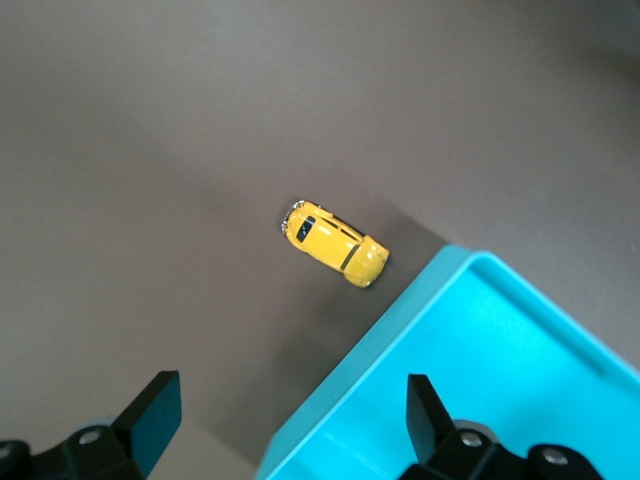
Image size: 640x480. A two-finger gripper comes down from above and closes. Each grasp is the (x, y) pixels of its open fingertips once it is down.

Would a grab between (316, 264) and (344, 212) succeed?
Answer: Yes

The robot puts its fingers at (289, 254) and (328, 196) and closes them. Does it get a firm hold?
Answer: Yes

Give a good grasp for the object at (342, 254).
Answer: [[316, 268], [352, 215]]

